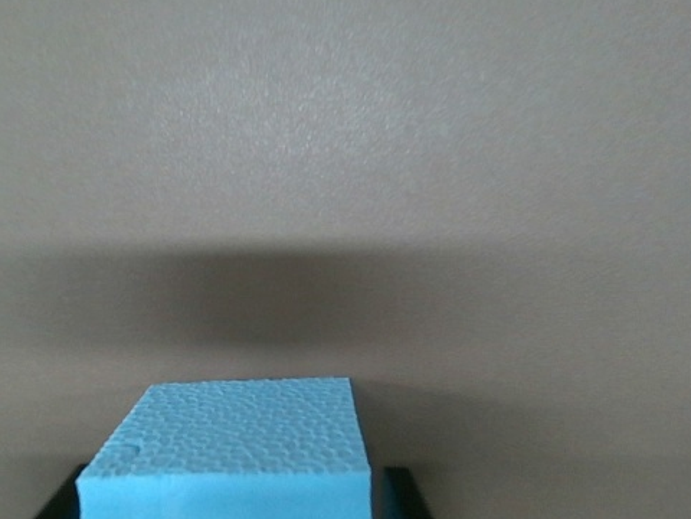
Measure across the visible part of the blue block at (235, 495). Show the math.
Real size: about 5.8 cm
Edge pixels: (79, 495), (369, 495)
Size in the image = 369 - 79 = 290 px
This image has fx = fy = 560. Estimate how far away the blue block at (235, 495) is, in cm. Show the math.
Depth = focal length * real size / size in the image = 560 * 5.8 / 290 = 11.2 cm
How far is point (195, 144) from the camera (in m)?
0.15
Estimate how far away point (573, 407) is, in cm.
15.9
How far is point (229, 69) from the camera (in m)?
0.15
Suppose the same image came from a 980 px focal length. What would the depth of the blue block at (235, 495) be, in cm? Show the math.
Depth = focal length * real size / size in the image = 980 * 5.8 / 290 = 19.6 cm
